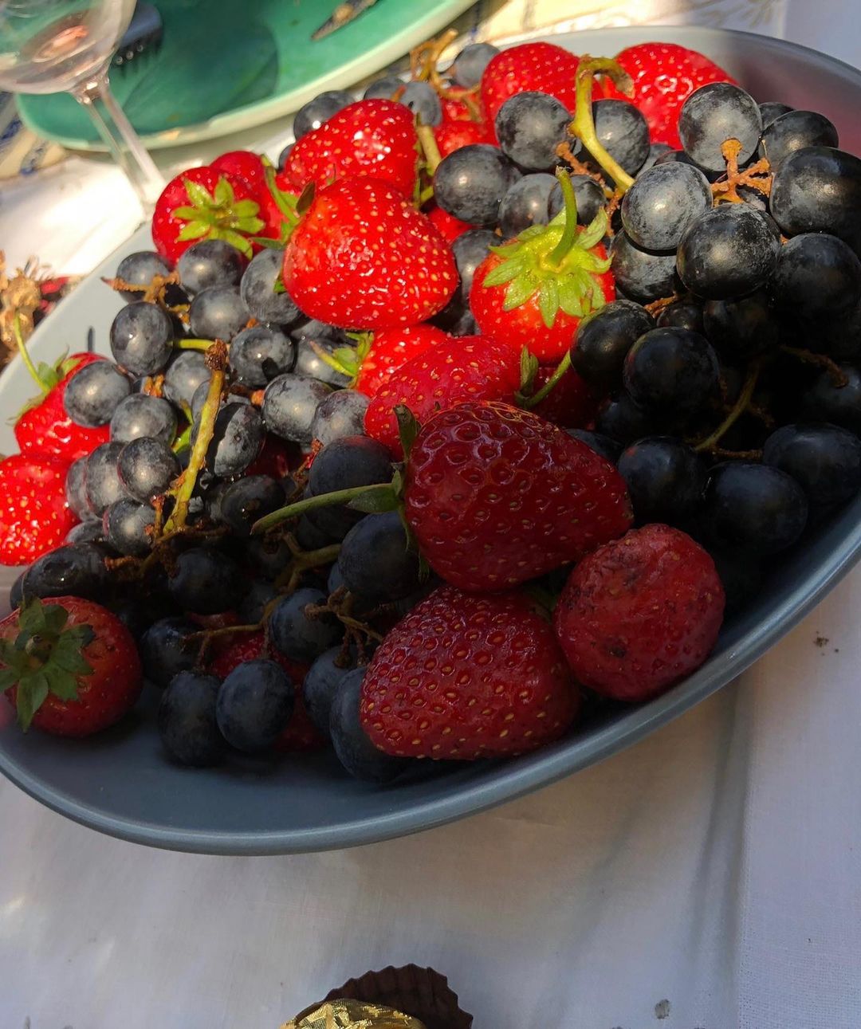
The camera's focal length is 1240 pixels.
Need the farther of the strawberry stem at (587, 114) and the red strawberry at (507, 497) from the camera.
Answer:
the strawberry stem
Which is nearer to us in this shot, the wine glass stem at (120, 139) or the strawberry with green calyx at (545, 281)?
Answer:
the strawberry with green calyx
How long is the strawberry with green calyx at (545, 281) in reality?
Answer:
roughly 3.6 centimeters
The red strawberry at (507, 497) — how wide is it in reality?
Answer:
roughly 3.3 centimeters
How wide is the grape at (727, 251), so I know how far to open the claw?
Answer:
roughly 2.1 centimeters
